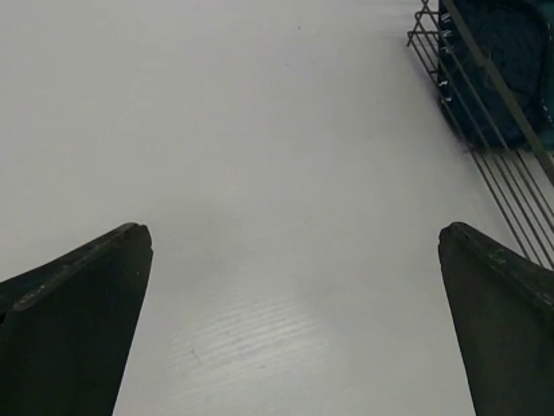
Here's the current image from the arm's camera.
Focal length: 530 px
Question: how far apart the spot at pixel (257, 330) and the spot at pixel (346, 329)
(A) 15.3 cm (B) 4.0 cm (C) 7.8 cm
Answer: (C)

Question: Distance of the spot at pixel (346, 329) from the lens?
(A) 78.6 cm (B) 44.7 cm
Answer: (B)

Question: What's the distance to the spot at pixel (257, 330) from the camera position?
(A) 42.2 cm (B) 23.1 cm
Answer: (A)

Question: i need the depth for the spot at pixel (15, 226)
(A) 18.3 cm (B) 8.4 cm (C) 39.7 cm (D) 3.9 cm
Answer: (C)

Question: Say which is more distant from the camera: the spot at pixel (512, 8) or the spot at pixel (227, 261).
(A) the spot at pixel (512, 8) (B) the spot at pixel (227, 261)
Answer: (A)

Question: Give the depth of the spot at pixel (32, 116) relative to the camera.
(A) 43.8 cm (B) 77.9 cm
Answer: (A)

